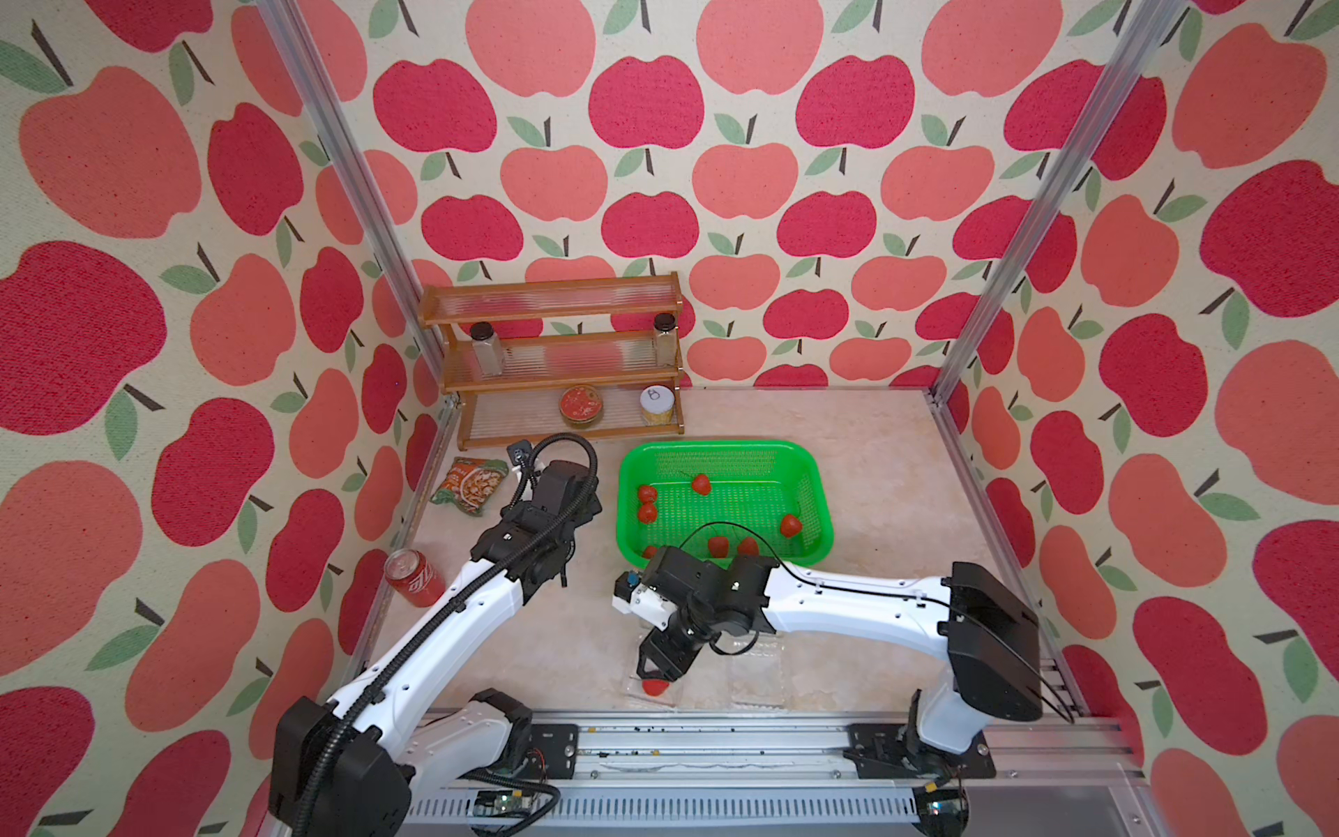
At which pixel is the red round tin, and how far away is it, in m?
(579, 406), 1.140 m
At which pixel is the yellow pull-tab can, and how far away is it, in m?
(657, 402), 1.125 m
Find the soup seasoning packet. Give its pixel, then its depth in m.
(471, 483), 1.042 m
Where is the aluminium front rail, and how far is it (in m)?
(687, 775), 0.741 m
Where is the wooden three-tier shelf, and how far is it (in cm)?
(561, 358), 118.4 cm
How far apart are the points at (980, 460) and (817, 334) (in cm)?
44.9
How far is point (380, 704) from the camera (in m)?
0.418
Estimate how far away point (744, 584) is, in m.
0.575
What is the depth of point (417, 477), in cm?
113.0
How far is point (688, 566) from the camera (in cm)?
61.9
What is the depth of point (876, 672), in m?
0.827
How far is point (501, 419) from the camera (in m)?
1.177
